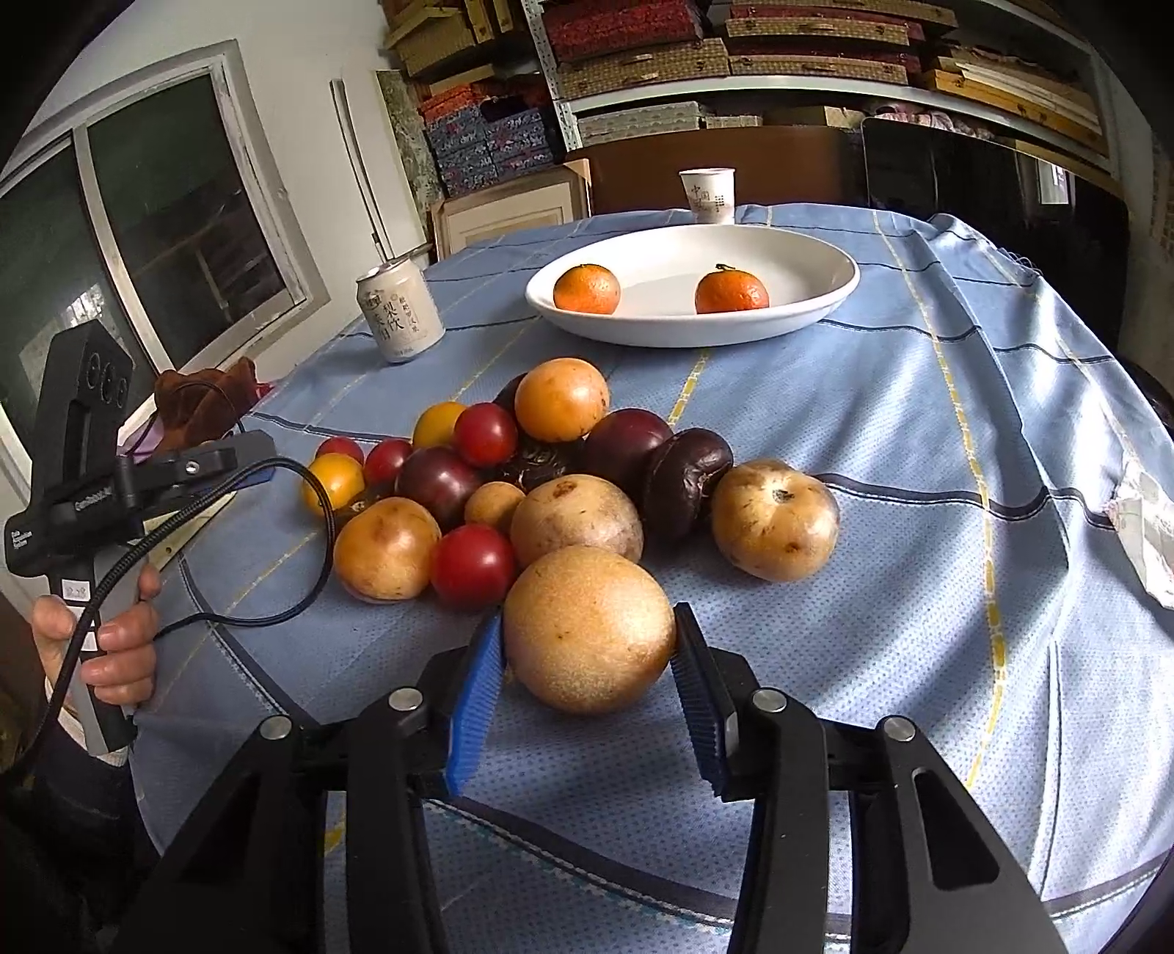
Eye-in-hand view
The translation of the brown round fruit located at (585, 617) that puts it where the orange located at (588, 289) is, in camera coordinates, is 0.0 centimetres right, 17.0 centimetres up and 17.7 centimetres forward.
the white dish located at (658, 266) is the destination; in depth from the camera, the brownish fruit located at (560, 398) goes farther
Sliding the brown round fruit located at (585, 617) over to the white dish located at (658, 266) would move it in the image in this vertical direction: up.
Sliding the brown round fruit located at (585, 617) over to the brownish fruit located at (560, 398) would move it in the image in this vertical direction: up.
